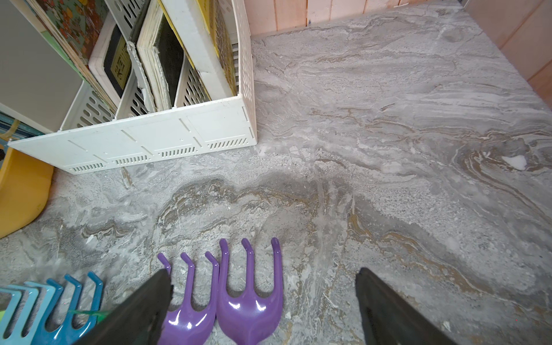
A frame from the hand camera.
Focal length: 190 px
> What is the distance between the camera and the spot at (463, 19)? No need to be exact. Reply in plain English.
The depth of the spot at (463, 19) is 34 cm.
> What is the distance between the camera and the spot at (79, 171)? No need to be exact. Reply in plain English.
The depth of the spot at (79, 171) is 33 cm.
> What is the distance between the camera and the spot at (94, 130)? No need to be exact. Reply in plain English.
The depth of the spot at (94, 130) is 25 cm.
